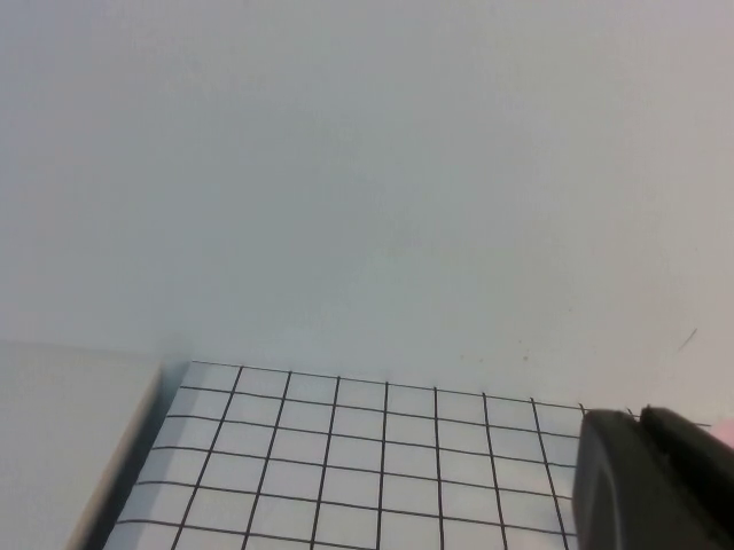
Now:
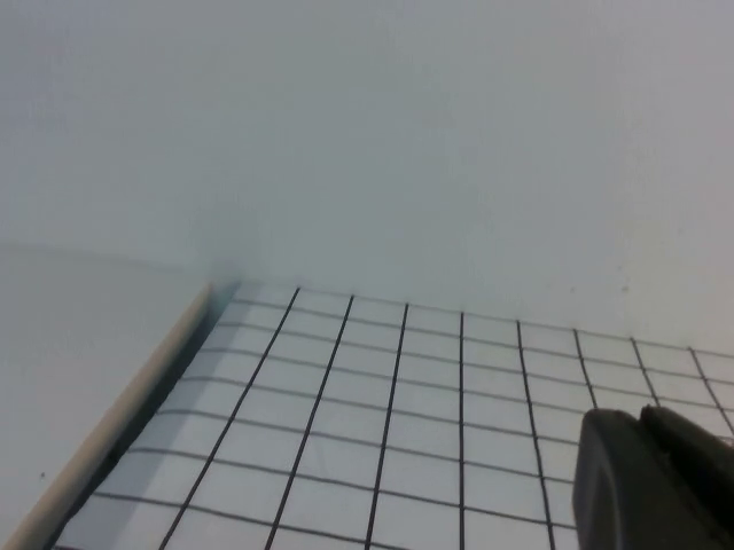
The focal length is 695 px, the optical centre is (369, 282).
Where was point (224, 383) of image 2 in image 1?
[176, 483]
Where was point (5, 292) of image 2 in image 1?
out of view
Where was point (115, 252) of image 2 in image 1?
[70, 343]
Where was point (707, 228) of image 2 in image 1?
[591, 311]
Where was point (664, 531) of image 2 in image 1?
on the gripper
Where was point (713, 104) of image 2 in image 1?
[590, 215]
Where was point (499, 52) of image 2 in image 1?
[405, 177]
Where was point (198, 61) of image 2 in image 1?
[138, 186]
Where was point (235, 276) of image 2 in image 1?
[183, 359]
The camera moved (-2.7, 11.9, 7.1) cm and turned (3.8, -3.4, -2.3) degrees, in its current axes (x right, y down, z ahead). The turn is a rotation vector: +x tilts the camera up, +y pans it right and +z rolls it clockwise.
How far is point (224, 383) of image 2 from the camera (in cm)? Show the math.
Match in image 1: (176, 483)
Lens distortion: small
With the camera's turn undone = (176, 483) rotated by (-3.8, 3.4, 2.3) degrees = (207, 523)
Shift in y = 523 - 383 = 140 px
Pixels from centre = 523 - 282 = 241 px
Depth = (focal length * move down - pixels from centre * move ahead) / shift = (695 * 11.9 - 241 * 7.1) / 140 = (8270.5 - 1711.1) / 140 = 6559.4 / 140 = 46.9 cm
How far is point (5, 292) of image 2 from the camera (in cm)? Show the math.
Match in image 1: out of view, so can't triangulate
Estimated depth ~ 54.3 cm
